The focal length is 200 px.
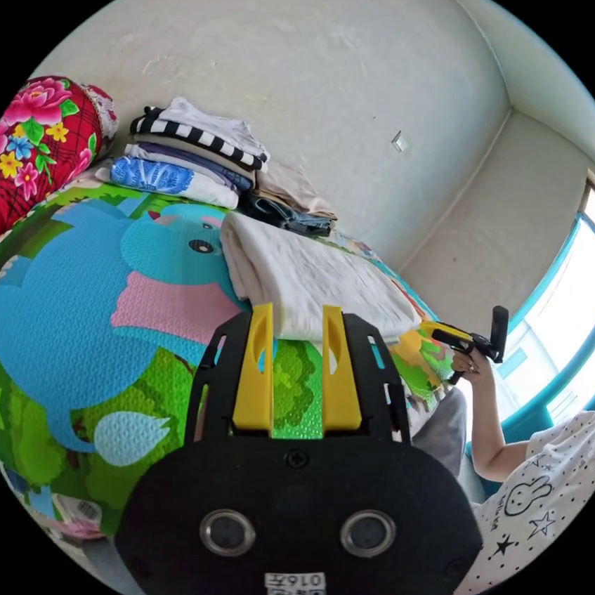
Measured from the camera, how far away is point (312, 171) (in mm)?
1117

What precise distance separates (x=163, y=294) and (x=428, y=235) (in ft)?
8.81

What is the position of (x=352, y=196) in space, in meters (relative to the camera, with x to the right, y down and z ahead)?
(0.411, -0.772, 1.358)

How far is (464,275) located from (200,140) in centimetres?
255.1

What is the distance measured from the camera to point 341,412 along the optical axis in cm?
6.2

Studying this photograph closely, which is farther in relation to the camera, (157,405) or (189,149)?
(189,149)

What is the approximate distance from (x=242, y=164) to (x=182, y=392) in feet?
2.44

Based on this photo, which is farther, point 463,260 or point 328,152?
point 463,260

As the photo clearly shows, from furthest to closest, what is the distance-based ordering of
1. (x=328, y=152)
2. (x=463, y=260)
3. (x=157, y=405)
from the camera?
(x=463, y=260)
(x=328, y=152)
(x=157, y=405)

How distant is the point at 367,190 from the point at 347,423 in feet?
5.43

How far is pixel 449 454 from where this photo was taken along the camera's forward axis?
15.98 inches

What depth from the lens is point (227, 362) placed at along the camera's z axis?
81 mm

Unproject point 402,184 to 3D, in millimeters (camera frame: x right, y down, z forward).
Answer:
(896, -986, 1404)

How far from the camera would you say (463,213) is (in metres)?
1.71

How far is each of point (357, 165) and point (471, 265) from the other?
170.6 cm

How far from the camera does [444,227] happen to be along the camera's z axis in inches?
75.82

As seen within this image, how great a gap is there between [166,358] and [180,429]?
88 millimetres

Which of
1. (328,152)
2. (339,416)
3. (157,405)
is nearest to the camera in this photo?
(339,416)

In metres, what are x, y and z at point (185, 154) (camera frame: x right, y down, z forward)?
(-0.378, -0.479, 0.502)

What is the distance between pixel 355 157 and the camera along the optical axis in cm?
112.2

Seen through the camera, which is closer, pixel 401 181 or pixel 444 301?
pixel 401 181

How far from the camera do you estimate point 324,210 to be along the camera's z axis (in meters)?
0.86

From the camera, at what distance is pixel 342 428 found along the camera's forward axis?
0.191ft
